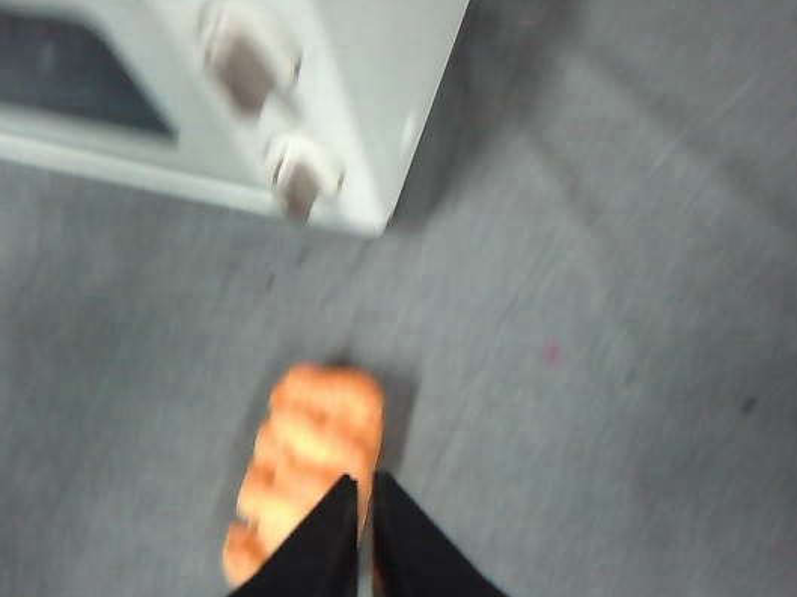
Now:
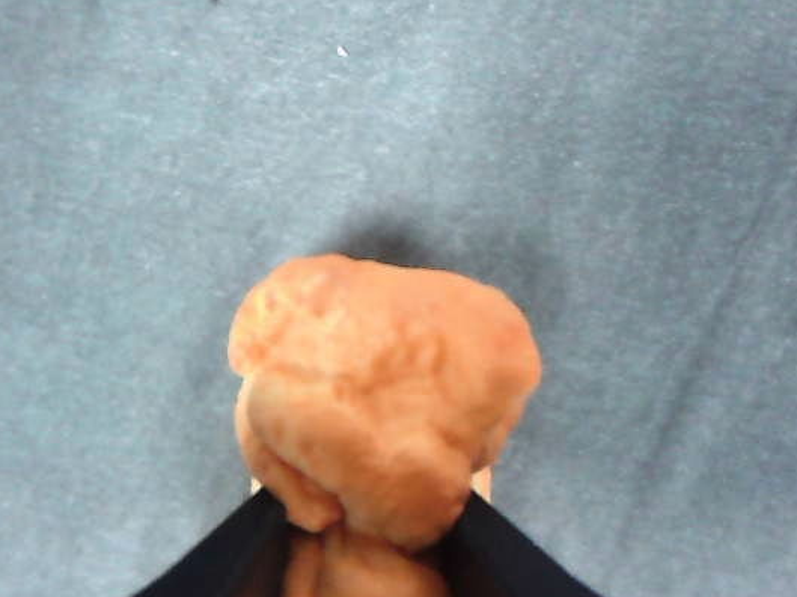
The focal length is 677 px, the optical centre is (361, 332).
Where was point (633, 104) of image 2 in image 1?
[431, 324]
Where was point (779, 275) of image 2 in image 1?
[490, 392]
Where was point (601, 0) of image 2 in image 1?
[420, 284]
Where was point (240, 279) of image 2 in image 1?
[267, 390]
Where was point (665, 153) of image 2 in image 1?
[443, 343]
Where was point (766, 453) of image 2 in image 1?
[483, 467]
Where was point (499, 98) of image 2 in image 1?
[378, 320]
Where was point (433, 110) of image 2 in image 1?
[351, 325]
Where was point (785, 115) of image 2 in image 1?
[493, 328]
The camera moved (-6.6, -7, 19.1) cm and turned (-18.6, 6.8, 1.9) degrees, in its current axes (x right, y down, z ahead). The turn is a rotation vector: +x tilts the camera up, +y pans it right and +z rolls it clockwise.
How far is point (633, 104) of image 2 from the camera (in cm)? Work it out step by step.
In image 1: (431, 324)
Lens distortion: small
Without the rotation = (431, 324) rotated by (18.6, -6.8, -1.9) degrees = (347, 95)
Shift in x = 347 - 633 = -286 px
Pixels from centre = 347 - 361 = -14 px
Depth = (focal length * move right - pixels from centre * move ahead) / shift = (677 * (-6.6) - (-14) * 19.1) / (-286) = (-4468.2 - (-267.4)) / (-286) = -4200.8 / (-286) = 14.7 cm
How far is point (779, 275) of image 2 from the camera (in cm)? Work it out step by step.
In image 1: (490, 392)
Lens distortion: small
Without the rotation = (490, 392) rotated by (18.6, -6.8, -1.9) degrees = (408, 167)
Shift in x = 408 - 779 = -371 px
Pixels from centre = 408 - 361 = 47 px
Depth = (focal length * move right - pixels from centre * move ahead) / shift = (677 * (-6.6) - 47 * 19.1) / (-371) = (-4468.2 - 897.7) / (-371) = -5365.9 / (-371) = 14.5 cm
